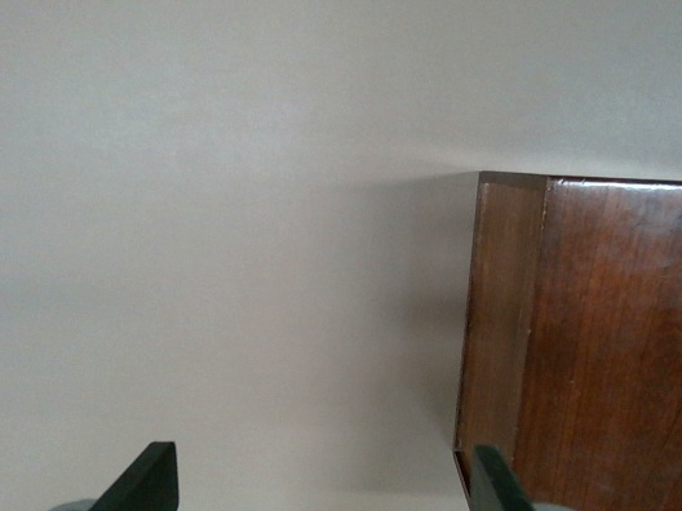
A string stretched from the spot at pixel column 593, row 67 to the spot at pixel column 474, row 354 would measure 33.1 cm.
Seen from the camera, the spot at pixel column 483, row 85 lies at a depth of 53.9 cm.
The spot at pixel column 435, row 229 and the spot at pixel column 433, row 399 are 21.0 cm apart.
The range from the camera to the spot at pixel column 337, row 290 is 58.6 cm.
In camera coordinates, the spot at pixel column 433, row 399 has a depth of 60.4 cm.
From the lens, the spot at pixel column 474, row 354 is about 53.5 cm away.
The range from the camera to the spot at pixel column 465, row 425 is 55.9 cm.
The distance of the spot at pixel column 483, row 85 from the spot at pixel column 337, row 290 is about 27.7 cm.
